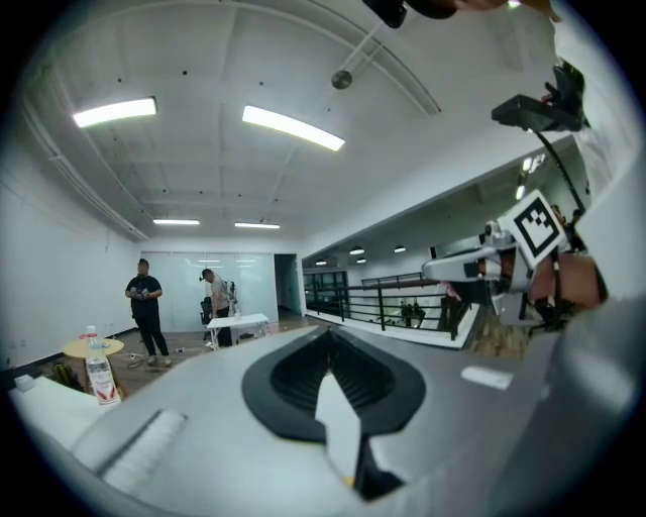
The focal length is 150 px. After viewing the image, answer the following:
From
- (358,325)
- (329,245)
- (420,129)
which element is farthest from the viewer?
(329,245)

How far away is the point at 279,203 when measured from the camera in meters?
4.35

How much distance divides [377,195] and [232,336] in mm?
4410

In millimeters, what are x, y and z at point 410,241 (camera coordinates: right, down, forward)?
(3654, -525, 5813)

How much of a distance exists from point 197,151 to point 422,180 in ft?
12.64

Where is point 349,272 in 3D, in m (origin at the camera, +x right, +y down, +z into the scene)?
(1.106, 0.727, 6.124)

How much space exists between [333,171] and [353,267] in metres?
4.09

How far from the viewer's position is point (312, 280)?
5.51 m

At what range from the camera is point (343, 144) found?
2452 mm

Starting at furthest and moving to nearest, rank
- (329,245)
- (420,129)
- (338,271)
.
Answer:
(338,271), (329,245), (420,129)

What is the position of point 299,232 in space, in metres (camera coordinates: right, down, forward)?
(-0.871, -0.807, 5.561)

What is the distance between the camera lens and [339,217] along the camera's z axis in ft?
11.82

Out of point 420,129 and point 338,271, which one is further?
point 338,271

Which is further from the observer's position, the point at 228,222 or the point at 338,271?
the point at 338,271

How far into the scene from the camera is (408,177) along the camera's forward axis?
2072 mm

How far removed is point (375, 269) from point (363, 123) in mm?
5794

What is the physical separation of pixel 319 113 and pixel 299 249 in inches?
165.90

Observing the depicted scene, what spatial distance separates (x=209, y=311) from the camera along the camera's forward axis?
124.22 inches

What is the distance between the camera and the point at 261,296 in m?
4.48

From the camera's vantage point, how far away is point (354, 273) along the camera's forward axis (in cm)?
630.9

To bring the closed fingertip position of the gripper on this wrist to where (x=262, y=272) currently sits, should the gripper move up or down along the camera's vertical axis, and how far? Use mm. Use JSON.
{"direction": "down", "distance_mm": 519}

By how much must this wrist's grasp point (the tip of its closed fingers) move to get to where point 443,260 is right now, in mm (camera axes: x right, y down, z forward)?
(145, -46, 53)

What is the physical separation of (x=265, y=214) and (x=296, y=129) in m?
3.79

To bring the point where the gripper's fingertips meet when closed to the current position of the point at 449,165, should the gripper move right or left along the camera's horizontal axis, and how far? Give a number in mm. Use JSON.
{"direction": "right", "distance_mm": 1700}

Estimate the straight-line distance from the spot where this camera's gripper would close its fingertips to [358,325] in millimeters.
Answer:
3318

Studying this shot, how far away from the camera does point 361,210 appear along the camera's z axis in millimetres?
2994
